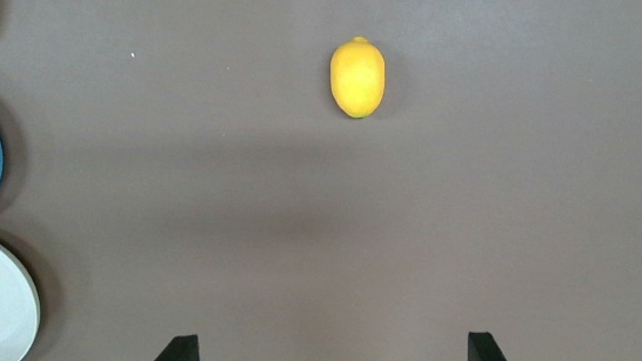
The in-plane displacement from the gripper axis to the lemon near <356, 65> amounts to 0.6 cm to the right and 14.1 cm up.
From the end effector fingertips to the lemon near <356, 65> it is 38.2 cm.
